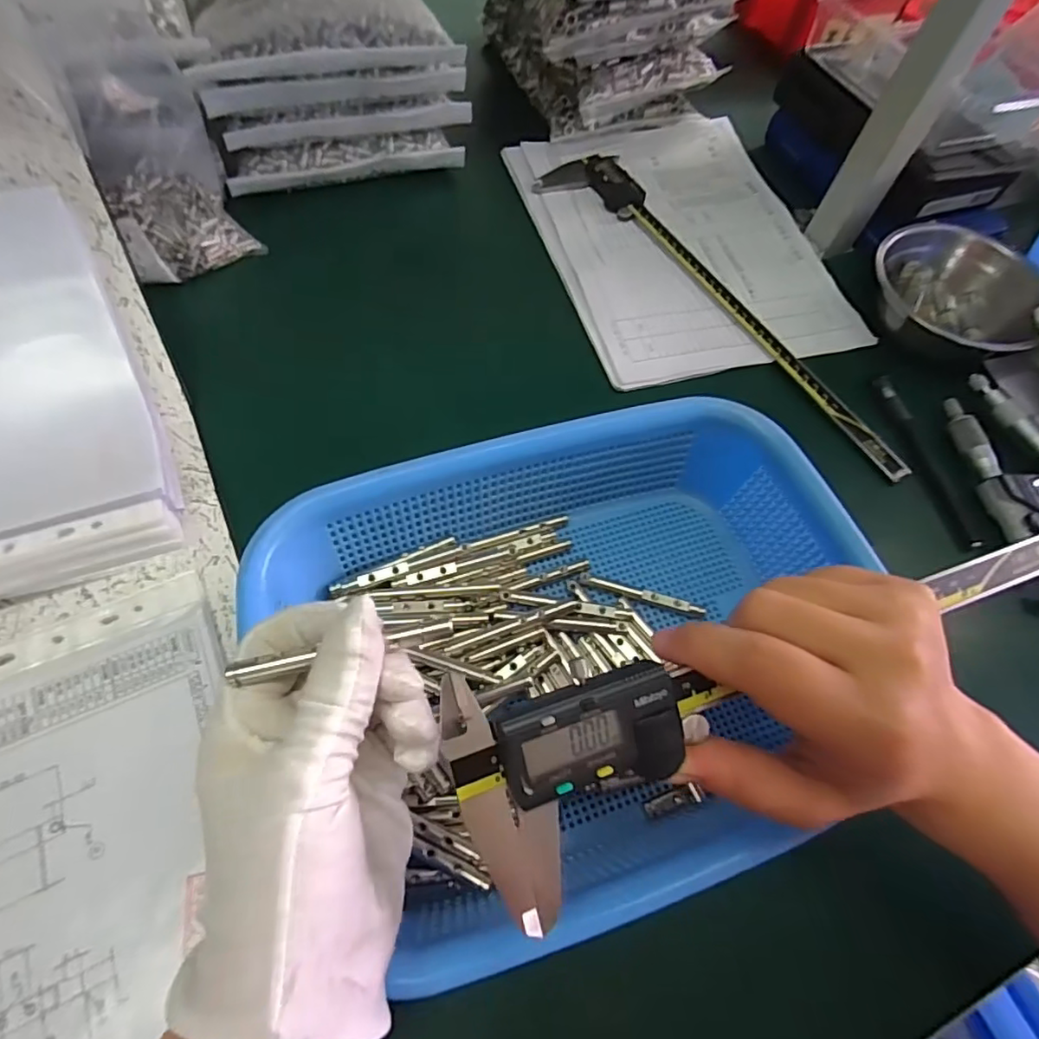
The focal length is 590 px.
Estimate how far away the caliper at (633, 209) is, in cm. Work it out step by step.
Opposite edges: (546, 171), (909, 467)
Actual size ≈ 37.1 cm
Apparent size = √((909 − 546)² + (467 − 171)²) = 468 px
Distance from the camera = focal length × actual size / apparent size = 590 × 37.1 / 468 = 46.8 cm
